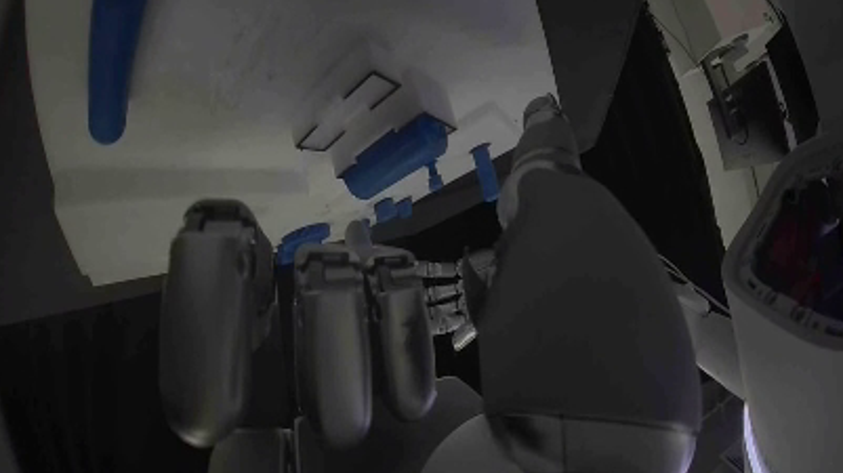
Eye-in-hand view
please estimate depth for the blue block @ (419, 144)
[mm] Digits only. 142
